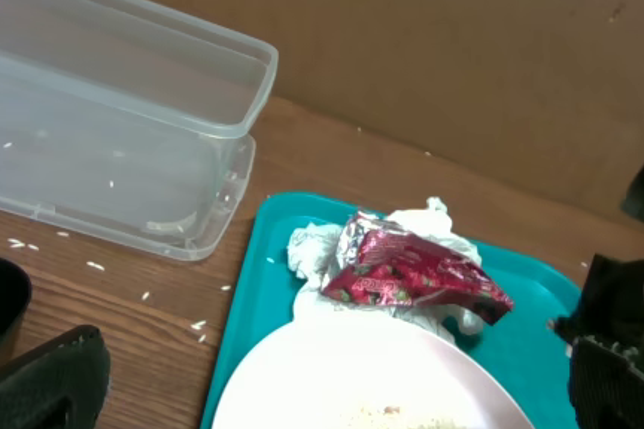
[request] Need to know: does aligning with the wrapper located at (x=397, y=270) require a leftward move of the jaws?
a) No
b) Yes
[reply] a)
[request] Give me the fingertip distance to the teal tray located at (x=516, y=350).
a) 14 cm
b) 21 cm
c) 31 cm
[reply] c)
[request] Forward gap along the tool axis between gripper tips and the wrapper located at (x=397, y=270)?
a) 33 cm
b) 54 cm
c) 20 cm
d) 13 cm
[reply] c)
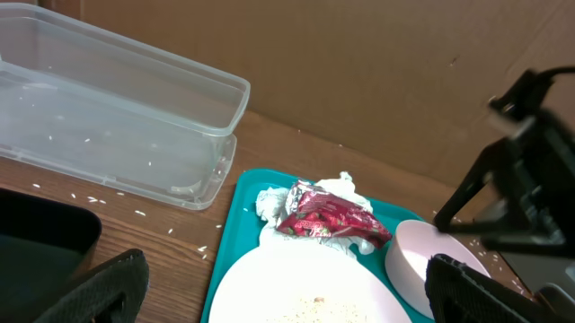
[request] Need to know: does aligning with the smooth off-white bowl located at (x=418, y=242) require a leftward move of the jaws?
a) No
b) Yes
[reply] a)
[request] Give me the fingertip distance to the teal tray located at (x=244, y=224).
a) 5 cm
b) 2 cm
c) 24 cm
d) 11 cm
[reply] c)
[request] Forward gap along the tool axis between gripper tips and the smooth off-white bowl located at (x=418, y=242)?
a) 19 cm
b) 11 cm
c) 6 cm
d) 32 cm
[reply] a)
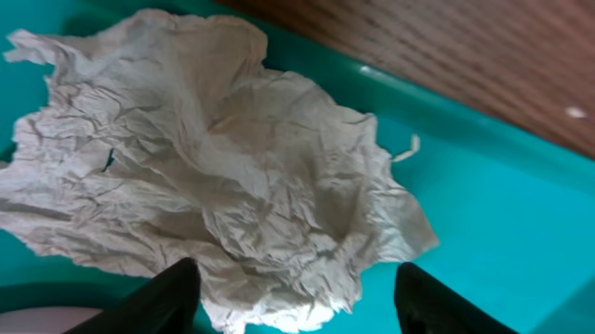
[request] Need to know: does aligning with the teal tray located at (x=503, y=186) require a leftward move of the jaws?
a) No
b) Yes
[reply] a)
[request] Forward gap along the tool axis between gripper tips and the teal tray located at (x=503, y=186)?
a) 3 cm
b) 6 cm
[reply] a)
